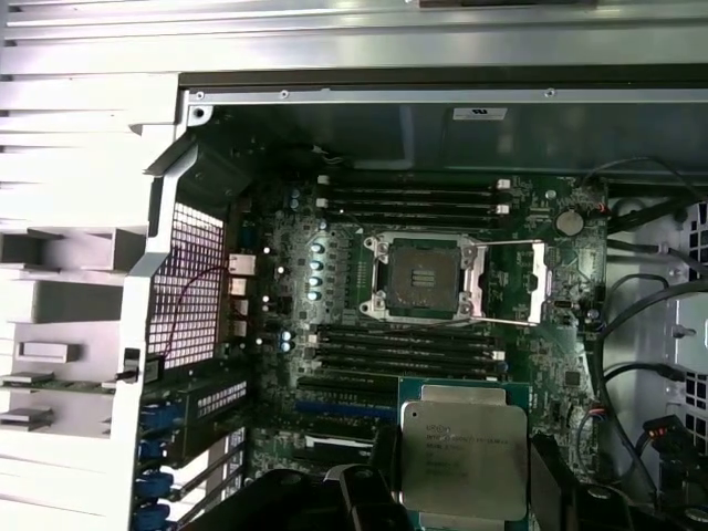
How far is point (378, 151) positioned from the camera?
33.2cm

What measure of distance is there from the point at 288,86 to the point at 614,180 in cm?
26.5

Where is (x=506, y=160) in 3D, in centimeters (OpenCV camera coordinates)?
(11.6, -8.5, 32.9)

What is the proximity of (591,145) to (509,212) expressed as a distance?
2.90 inches

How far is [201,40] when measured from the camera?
429mm

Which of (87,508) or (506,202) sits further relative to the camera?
(87,508)

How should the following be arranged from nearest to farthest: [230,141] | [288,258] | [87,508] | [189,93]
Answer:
[189,93] < [230,141] < [288,258] < [87,508]

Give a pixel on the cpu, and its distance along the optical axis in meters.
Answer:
[465, 458], 0.140 meters

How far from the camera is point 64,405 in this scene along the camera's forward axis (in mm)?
417

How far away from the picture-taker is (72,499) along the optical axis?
41.1 centimetres

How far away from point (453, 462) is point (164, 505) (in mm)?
213

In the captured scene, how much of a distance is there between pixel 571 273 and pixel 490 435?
0.242 metres

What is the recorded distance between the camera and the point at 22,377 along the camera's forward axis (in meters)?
0.406

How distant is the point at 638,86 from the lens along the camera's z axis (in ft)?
0.678

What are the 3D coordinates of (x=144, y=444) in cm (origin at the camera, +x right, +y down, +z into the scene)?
(-12.6, 10.3, 26.3)

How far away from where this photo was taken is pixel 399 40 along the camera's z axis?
396 millimetres

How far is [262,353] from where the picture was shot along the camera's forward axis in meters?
0.377

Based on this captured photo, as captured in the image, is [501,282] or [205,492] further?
[501,282]
